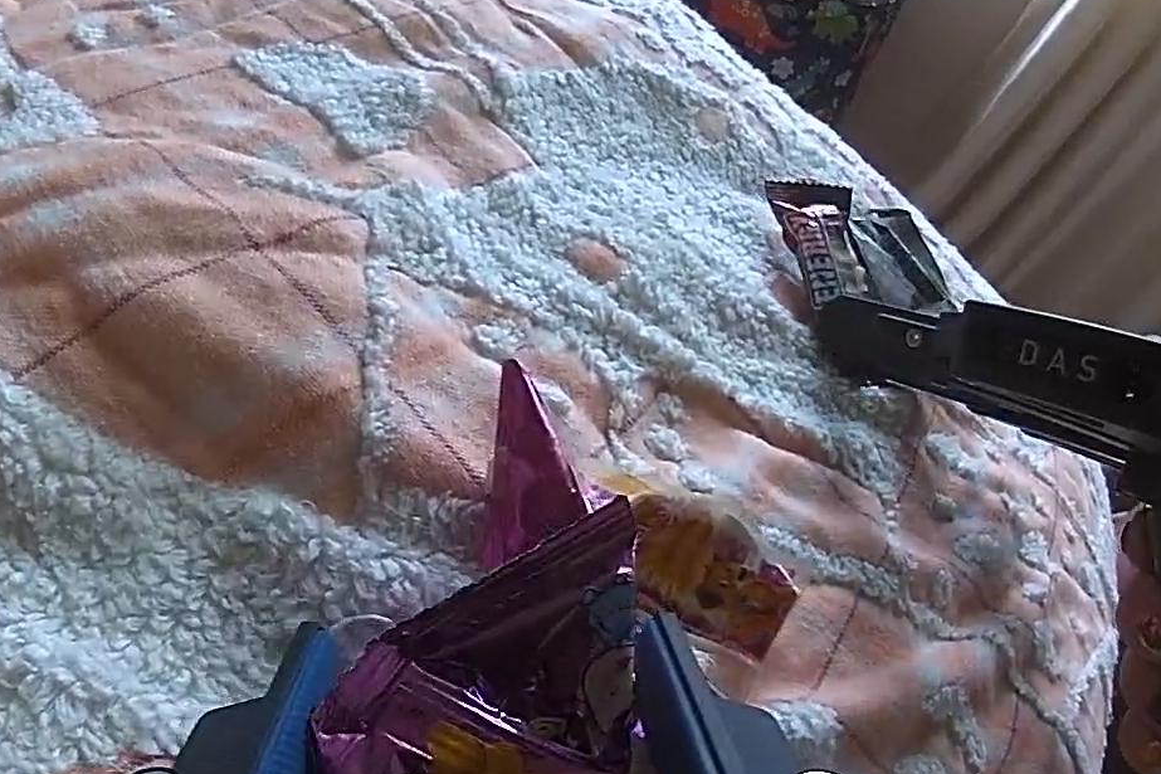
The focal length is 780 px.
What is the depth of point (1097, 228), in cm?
99.3
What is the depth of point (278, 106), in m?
0.190
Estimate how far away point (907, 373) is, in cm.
20.0
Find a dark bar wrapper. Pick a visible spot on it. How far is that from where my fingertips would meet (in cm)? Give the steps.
Where the fingertips would meet: pixel (475, 664), depth: about 13.1 cm
Dark bar wrapper: pixel (494, 696), depth: about 11.3 cm
Ahead = object depth - fingertip depth = 11.3 - 13.1 = -1.8 cm
Right of the fingertips: about 0.3 cm
Down from the fingertips: about 0.1 cm
Distance = sqrt(ahead^2 + right^2 + down^2) = sqrt((-1.8)^2 + 0.3^2 + 0.1^2) = 1.8 cm
